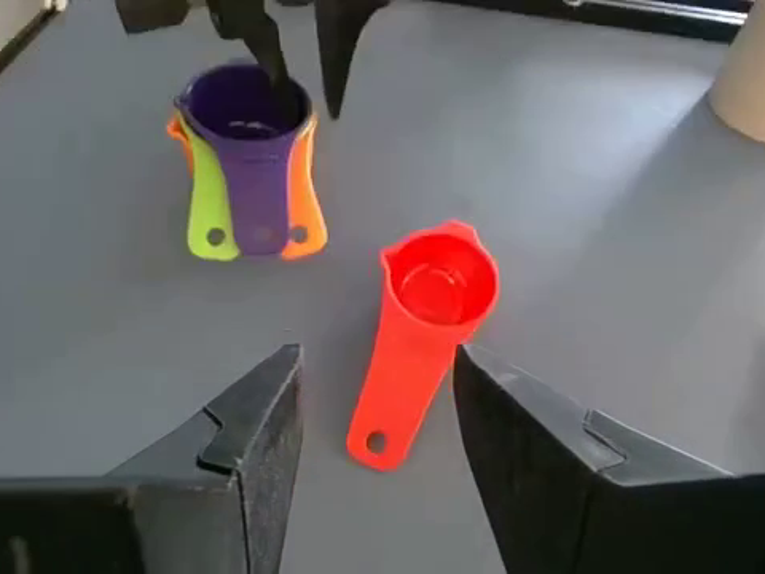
[request] Compare the green cup @ (211, 204) and the red cup @ (421, 326): which is nearer the fingertips?
(a) the red cup (b) the green cup
[reply] (a)
